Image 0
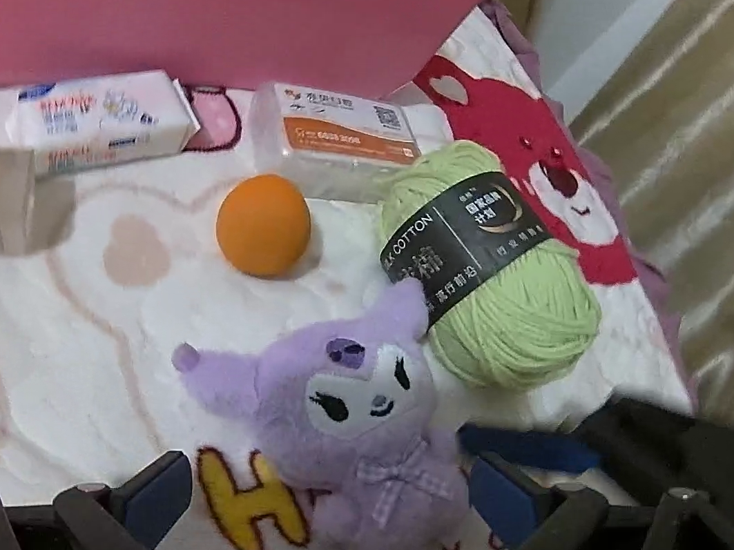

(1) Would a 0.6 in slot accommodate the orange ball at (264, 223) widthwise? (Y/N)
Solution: N.
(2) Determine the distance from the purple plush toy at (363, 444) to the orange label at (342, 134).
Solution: ~6.1 in.
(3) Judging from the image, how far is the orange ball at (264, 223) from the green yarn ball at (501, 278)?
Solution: ~3.8 in.
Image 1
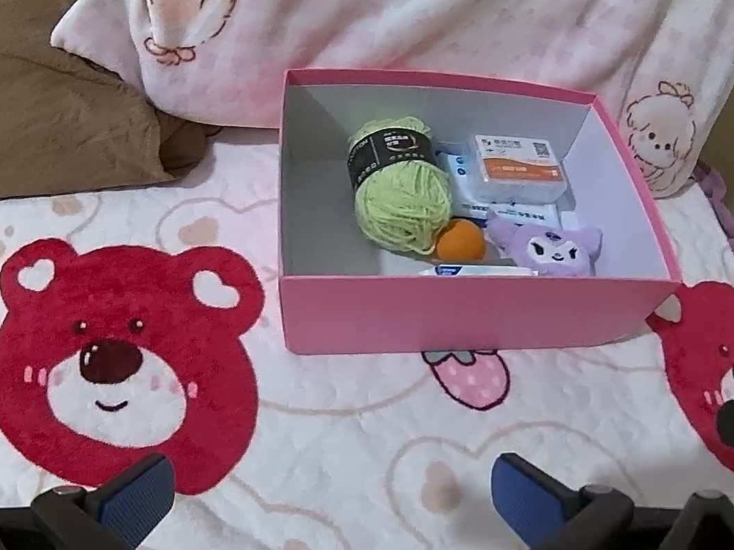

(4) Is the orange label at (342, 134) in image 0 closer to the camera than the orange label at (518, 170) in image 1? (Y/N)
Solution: Y.
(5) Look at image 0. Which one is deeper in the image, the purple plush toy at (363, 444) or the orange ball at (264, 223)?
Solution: The orange ball.
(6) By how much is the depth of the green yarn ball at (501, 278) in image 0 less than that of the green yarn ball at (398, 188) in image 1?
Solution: 6.3 in.
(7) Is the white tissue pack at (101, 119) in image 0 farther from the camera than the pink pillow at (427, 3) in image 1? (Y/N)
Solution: N.
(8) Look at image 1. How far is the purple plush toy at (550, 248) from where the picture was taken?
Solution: ~15.2 in.
